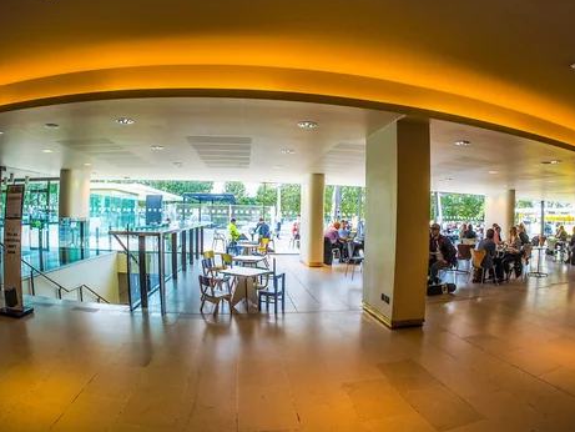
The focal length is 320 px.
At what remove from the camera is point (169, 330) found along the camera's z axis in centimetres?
424

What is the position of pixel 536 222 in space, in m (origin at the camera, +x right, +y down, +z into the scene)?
(22.86, 0.63, 28.91)

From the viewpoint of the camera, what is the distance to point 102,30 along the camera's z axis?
9.74 ft

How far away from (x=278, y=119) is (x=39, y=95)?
2.96 m

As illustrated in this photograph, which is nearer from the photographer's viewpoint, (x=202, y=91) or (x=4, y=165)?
(x=202, y=91)

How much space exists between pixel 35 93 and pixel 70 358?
320 cm

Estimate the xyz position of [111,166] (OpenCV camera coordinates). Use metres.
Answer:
(-4.96, -1.39, 9.17)

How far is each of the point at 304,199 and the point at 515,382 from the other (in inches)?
312

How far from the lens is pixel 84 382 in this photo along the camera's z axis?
294cm

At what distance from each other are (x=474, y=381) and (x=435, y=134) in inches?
129

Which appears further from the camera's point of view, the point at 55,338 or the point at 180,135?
the point at 180,135

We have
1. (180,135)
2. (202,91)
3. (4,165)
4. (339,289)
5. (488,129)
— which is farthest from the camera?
(4,165)

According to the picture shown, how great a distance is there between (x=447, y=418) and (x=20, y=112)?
229 inches

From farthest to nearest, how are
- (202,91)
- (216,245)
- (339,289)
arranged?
1. (216,245)
2. (339,289)
3. (202,91)

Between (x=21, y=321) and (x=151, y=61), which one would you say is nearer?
(x=151, y=61)

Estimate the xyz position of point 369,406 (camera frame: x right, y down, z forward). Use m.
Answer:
(0.67, 1.55, 2.61)

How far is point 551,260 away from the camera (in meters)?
12.3

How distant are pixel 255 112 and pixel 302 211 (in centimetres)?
677

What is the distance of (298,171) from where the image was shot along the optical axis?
915 cm

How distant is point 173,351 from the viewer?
11.8 feet

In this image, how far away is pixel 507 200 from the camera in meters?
14.6

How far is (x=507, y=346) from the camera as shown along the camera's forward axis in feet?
12.7

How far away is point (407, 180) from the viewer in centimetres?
436
